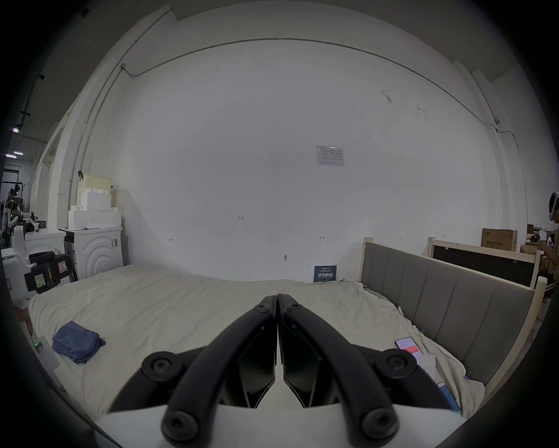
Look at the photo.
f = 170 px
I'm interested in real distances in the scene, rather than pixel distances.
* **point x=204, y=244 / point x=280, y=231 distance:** 611 millimeters.
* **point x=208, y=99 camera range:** 1182 millimeters.
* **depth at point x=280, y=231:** 1205 millimeters.
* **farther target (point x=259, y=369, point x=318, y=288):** Point x=318, y=288.
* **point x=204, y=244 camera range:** 1215 millimeters.
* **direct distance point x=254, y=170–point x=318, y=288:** 959 millimeters.
